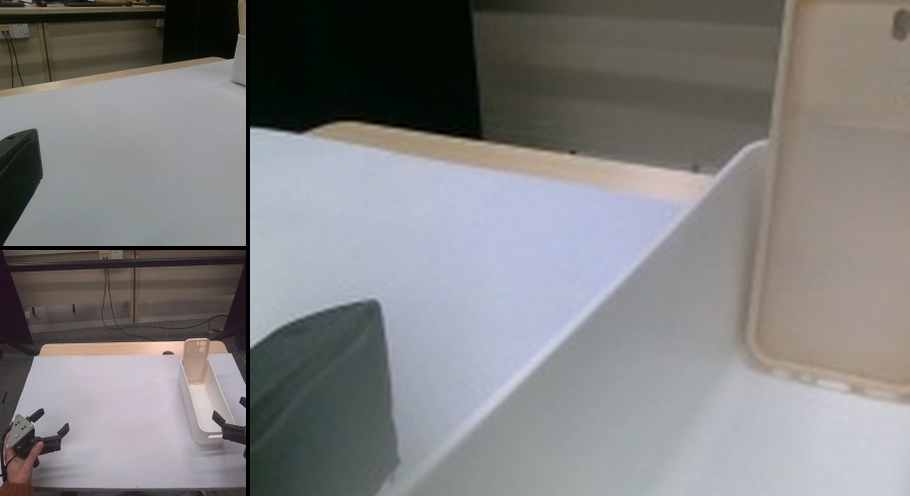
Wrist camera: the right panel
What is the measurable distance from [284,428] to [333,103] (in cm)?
176.2

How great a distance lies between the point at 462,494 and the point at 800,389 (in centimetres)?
18.9

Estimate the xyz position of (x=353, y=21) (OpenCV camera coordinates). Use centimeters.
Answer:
(-46.8, -47.5, 158.7)

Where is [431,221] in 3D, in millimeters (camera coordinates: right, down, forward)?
(-97, -17, 495)

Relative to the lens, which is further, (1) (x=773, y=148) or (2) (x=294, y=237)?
(2) (x=294, y=237)

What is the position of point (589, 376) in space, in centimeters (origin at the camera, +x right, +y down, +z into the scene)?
(0.3, 3.6, 20.2)

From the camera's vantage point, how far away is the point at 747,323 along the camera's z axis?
0.317m

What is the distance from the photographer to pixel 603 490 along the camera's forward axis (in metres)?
0.223

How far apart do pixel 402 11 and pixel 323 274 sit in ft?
3.893

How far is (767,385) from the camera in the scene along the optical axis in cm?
30.8

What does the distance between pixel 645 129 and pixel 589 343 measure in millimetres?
1580

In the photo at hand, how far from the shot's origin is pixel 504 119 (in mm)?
1951

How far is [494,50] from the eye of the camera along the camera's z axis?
1867 mm

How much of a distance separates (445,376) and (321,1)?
1.479 m

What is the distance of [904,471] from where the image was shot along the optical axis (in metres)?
0.255

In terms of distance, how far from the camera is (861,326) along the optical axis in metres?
0.294

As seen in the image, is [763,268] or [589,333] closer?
[589,333]

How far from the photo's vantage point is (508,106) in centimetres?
192.7

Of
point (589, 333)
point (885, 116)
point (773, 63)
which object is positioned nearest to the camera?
point (589, 333)

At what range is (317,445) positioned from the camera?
7.7 cm

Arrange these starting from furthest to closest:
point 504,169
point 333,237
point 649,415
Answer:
point 504,169 > point 333,237 > point 649,415

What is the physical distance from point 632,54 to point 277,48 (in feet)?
2.503
